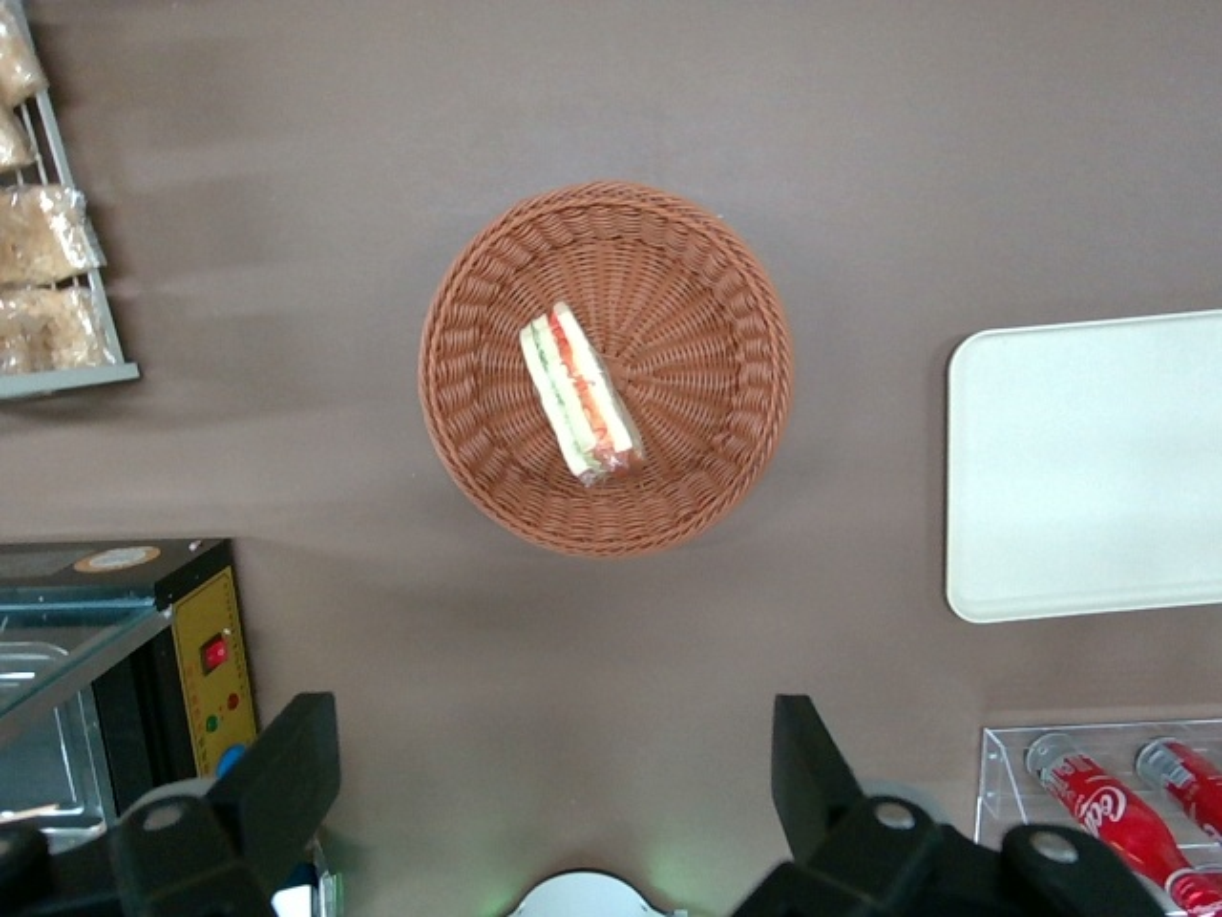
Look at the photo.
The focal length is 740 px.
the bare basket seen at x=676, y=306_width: 11in
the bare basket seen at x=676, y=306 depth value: 24in
